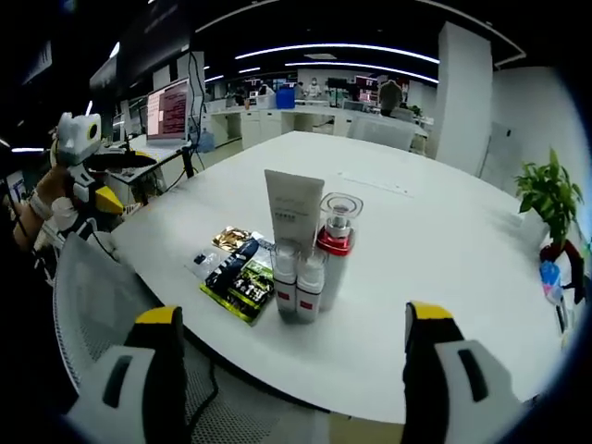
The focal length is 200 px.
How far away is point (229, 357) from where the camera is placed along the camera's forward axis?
0.644 ft

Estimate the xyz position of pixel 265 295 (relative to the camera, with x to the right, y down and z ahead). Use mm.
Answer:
(-44, 110, 274)

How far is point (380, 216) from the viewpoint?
17.06 inches

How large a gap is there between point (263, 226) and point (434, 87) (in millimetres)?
6147

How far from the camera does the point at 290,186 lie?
181 mm

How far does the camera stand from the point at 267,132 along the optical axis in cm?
270.1

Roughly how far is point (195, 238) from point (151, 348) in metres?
0.36

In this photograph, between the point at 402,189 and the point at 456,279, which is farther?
the point at 402,189

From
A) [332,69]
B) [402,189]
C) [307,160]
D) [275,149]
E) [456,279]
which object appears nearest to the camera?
[456,279]

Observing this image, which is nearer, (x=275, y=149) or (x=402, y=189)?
(x=402, y=189)

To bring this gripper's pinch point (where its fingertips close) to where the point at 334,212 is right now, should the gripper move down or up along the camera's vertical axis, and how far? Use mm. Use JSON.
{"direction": "up", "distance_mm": 64}

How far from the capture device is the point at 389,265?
12.45 inches

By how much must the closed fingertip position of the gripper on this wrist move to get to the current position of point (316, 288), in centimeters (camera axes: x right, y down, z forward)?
(1.1, 1.1, 5.9)

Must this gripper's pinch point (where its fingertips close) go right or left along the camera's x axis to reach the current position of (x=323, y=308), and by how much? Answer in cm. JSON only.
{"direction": "right", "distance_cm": 2.9}

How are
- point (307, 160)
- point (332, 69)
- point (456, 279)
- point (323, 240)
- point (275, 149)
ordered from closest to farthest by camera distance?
point (323, 240)
point (456, 279)
point (307, 160)
point (275, 149)
point (332, 69)

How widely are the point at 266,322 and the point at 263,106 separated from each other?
10.226 ft

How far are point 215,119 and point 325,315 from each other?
3886mm

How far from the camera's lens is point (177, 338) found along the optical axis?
7.1cm

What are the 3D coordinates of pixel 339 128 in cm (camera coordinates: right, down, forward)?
(55.7, -117.0, 219.4)

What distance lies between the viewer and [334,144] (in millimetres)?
924

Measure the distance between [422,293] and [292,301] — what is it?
22.2 cm

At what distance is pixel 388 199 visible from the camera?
49.8 cm

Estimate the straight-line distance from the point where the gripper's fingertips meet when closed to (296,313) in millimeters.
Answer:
132

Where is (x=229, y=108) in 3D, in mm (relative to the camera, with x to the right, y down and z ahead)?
(-1277, -2239, 3242)

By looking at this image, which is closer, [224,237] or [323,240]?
[323,240]

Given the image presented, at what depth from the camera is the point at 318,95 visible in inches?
191.02
